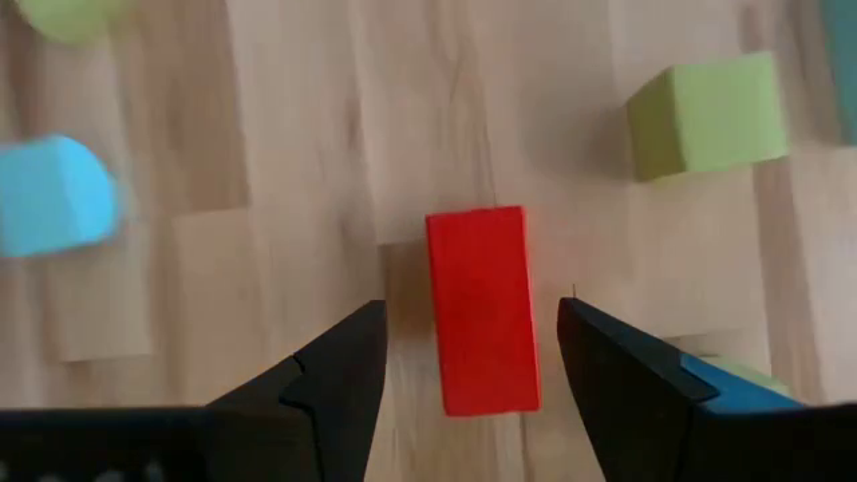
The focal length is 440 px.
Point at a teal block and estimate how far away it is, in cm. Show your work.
Position in the image: (60, 214)
Opposite edges: (43, 138), (63, 250)
Apparent size = √((63 − 43)² + (250 − 138)²) = 114 px
Physical size ≈ 3.9 cm
Depth = focal length × physical size / apparent size = 440 × 3.9 / 114 = 15.1 cm
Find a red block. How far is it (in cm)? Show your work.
Position in the image: (477, 240)
Opposite edges: (474, 211), (493, 412)
Apparent size = √((493 − 474)² + (412 − 211)²) = 202 px
Physical size ≈ 6.0 cm
Depth = focal length × physical size / apparent size = 440 × 6.0 / 202 = 13.1 cm
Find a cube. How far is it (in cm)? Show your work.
Position in the image: (706, 122)
Opposite edges: (697, 64), (714, 168)
Apparent size = √((714 − 697)² + (168 − 64)²) = 105 px
Physical size ≈ 3.1 cm
Depth = focal length × physical size / apparent size = 440 × 3.1 / 105 = 13.0 cm
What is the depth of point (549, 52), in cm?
15.9
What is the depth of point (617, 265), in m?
0.162
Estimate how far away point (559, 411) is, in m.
0.166
